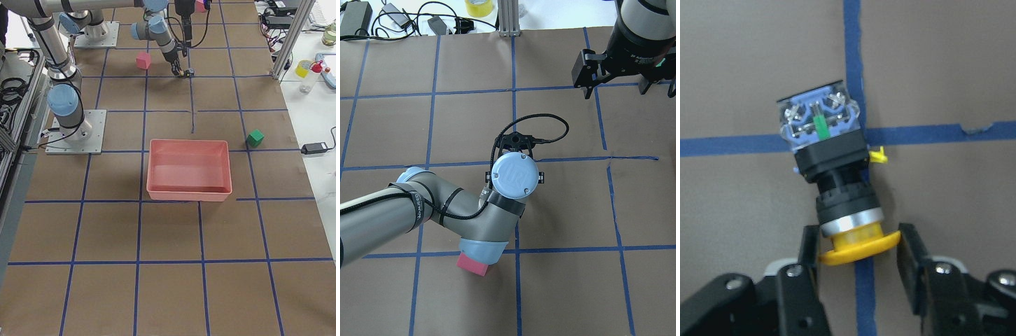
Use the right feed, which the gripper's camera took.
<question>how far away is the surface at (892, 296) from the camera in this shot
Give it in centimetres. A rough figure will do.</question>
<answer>16 cm</answer>
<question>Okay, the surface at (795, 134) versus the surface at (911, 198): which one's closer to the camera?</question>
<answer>The surface at (795, 134)</answer>
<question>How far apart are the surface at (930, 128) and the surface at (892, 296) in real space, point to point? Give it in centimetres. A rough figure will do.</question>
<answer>9 cm</answer>
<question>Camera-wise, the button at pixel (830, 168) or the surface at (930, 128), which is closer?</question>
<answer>The button at pixel (830, 168)</answer>
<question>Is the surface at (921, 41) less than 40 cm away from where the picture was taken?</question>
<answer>Yes</answer>
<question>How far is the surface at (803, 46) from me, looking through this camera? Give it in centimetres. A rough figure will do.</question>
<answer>18 cm</answer>
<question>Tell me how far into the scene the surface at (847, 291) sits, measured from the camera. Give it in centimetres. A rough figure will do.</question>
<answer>16 cm</answer>
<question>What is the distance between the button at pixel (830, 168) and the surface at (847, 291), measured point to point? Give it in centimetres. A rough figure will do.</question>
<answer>6 cm</answer>
